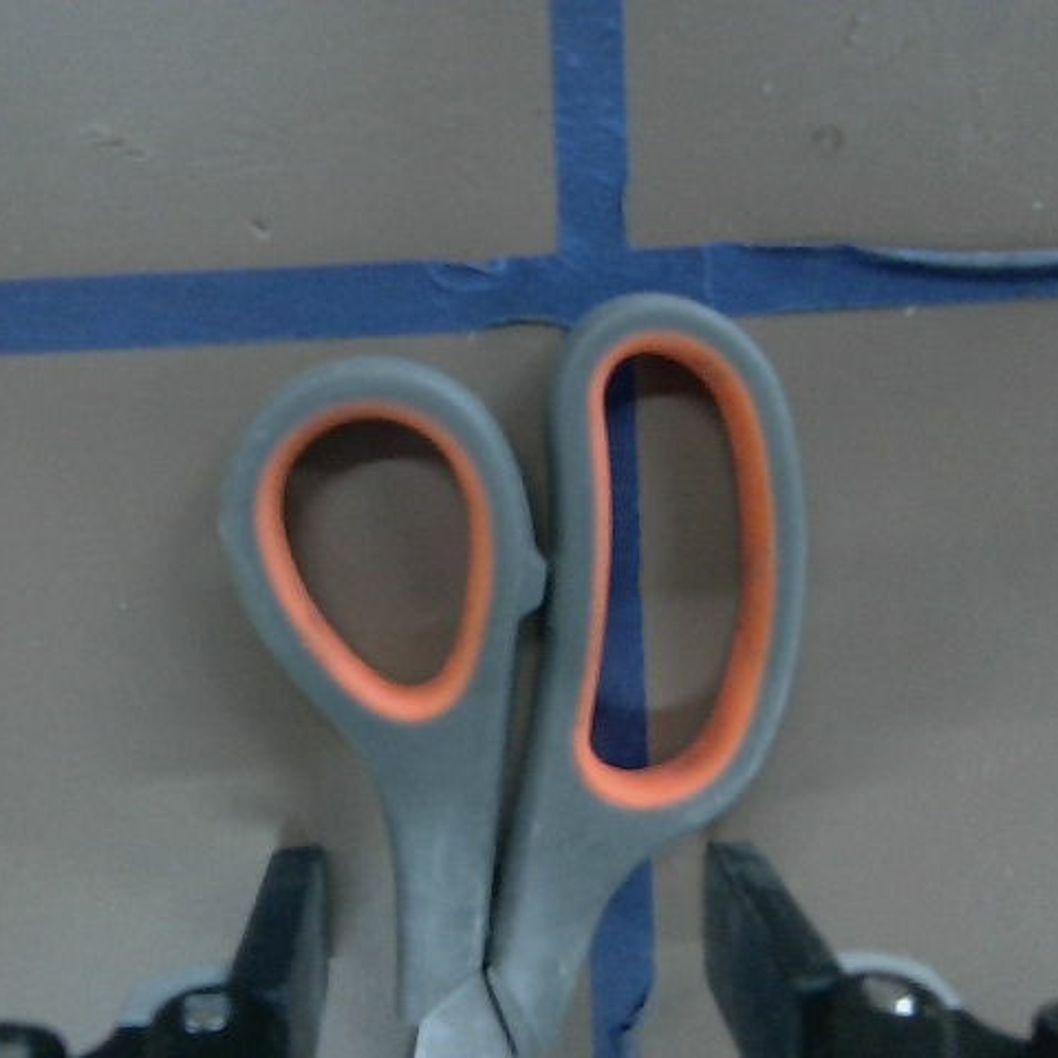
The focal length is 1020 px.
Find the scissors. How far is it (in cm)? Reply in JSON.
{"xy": [499, 915], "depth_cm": 14.4}
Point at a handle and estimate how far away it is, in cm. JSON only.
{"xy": [591, 816], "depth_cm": 14.0}
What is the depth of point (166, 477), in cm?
14.3
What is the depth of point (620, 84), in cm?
13.9
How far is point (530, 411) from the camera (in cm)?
14.4
